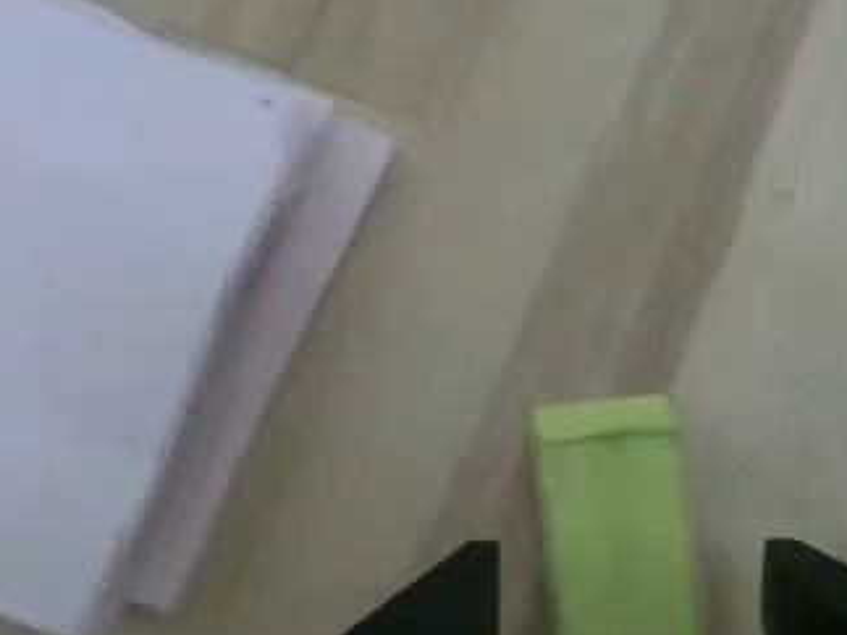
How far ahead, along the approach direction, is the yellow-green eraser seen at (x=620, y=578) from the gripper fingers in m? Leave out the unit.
0.007
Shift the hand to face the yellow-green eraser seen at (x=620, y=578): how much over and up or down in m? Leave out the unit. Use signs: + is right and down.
(+0.000, +0.005)
